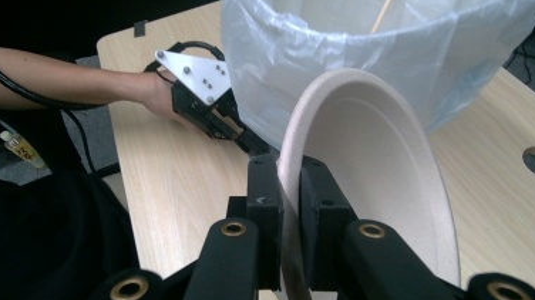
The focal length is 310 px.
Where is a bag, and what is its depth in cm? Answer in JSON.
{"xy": [431, 37], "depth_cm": 18.9}
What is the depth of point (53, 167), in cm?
64.3
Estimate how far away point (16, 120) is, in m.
0.52
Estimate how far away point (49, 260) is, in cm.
38.4
